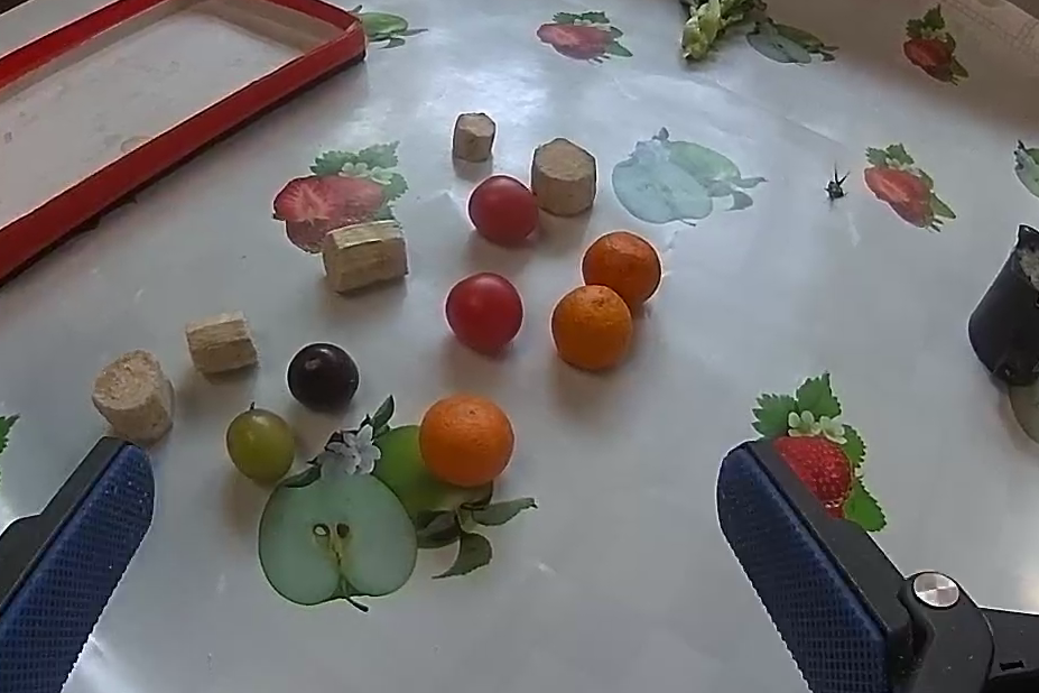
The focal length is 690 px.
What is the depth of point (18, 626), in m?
0.063
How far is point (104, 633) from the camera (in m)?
0.199
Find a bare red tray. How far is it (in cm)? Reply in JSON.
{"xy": [48, 231], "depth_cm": 32.5}
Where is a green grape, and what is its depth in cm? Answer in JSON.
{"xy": [258, 444], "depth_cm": 23.9}
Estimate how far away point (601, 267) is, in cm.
30.3
